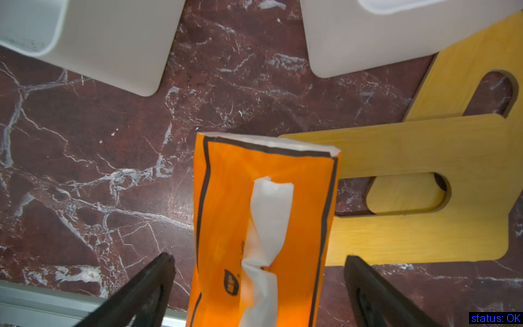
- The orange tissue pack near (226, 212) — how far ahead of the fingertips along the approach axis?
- Roughly 19 mm.
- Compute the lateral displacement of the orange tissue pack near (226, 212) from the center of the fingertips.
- Left: 18 mm.
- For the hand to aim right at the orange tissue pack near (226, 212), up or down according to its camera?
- Up.
